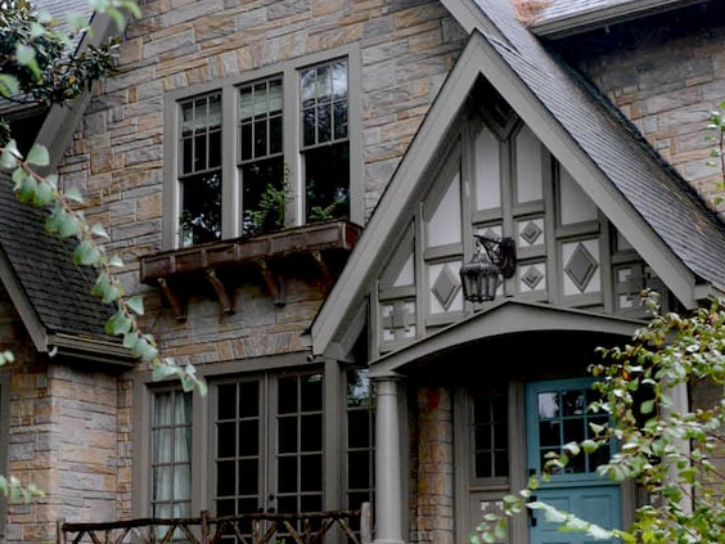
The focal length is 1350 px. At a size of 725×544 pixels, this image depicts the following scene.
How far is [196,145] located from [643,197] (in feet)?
16.9

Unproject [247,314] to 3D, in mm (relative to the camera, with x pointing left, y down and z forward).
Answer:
(1160, 426, 13624)

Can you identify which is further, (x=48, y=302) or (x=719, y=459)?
(x=48, y=302)

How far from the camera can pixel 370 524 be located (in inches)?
481

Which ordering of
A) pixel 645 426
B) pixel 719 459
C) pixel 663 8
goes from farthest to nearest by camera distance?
1. pixel 663 8
2. pixel 719 459
3. pixel 645 426

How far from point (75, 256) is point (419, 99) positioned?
10727mm

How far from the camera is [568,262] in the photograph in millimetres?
11571

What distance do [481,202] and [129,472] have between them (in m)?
4.76

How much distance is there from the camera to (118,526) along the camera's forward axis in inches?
521

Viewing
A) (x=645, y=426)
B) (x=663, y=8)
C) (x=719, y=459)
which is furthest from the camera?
(x=663, y=8)

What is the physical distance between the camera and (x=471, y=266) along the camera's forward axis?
11.7 meters

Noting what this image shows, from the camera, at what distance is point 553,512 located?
3.12 metres

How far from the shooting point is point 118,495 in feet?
45.8

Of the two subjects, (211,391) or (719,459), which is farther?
(211,391)

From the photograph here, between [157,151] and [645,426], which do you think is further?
[157,151]

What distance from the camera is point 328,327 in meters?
11.8

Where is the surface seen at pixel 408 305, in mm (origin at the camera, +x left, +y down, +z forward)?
(-382, 301, 12110)

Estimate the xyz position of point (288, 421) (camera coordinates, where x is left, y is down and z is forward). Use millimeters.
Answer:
(732, 1475, 13378)

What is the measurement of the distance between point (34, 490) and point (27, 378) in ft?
37.1

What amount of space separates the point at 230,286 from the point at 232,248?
518 mm

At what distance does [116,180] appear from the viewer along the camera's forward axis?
1475 cm

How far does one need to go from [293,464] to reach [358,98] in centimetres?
365

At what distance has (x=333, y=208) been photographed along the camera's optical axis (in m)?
13.5
